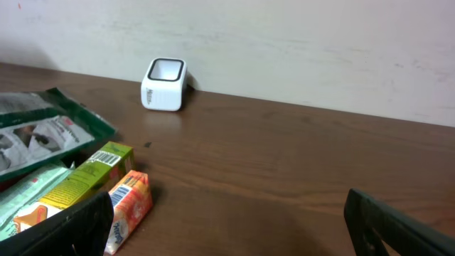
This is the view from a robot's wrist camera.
Q: How far should I advance the hand so its fingertips are level with the orange carton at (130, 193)?
A: 11.7 cm.
Q: how much to nudge the hand left or right for the orange carton
A: Left by 10.0 cm.
